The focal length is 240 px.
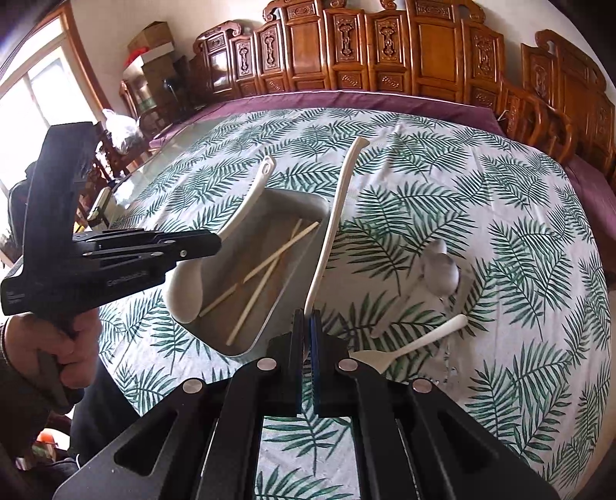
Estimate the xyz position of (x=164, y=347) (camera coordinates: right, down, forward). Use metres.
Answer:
(-0.190, 0.117, 0.262)

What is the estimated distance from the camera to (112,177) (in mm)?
1082

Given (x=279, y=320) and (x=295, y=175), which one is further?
(x=295, y=175)

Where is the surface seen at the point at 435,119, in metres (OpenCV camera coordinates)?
(0.327, -0.356, 0.460)

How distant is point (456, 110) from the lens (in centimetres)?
71.7

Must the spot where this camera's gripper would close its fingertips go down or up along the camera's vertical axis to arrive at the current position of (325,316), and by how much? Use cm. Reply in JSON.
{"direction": "down", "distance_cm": 2.5}

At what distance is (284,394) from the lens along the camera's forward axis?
0.070 meters

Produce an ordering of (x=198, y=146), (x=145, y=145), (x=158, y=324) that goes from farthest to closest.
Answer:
(x=145, y=145)
(x=198, y=146)
(x=158, y=324)

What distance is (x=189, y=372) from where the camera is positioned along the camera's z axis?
0.238 meters

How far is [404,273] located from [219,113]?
146.1 centimetres

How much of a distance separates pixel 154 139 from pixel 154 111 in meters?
0.257

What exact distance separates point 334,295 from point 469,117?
993 mm

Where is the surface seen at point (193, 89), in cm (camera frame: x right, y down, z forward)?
(-91.5, -138.4, 139.4)

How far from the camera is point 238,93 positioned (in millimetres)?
1313

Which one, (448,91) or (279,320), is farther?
(448,91)

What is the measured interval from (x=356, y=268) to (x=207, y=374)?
8.51 inches

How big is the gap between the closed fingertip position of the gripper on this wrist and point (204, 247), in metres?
0.107

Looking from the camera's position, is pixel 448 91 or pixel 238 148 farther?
pixel 448 91

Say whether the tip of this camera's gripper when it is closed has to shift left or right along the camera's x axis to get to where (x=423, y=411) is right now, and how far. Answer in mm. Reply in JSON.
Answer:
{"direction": "right", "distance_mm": 35}

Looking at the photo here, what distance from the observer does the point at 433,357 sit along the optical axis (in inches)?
7.85

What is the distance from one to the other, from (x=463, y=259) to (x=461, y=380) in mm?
149

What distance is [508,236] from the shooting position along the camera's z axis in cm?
25.1

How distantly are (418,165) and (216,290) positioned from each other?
1.281 ft

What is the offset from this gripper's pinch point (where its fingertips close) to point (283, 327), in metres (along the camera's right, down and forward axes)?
(-0.025, 0.033, 0.105)

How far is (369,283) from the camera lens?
0.263 metres

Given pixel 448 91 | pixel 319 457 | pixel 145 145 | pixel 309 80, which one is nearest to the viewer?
pixel 319 457

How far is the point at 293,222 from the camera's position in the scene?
1.088 feet
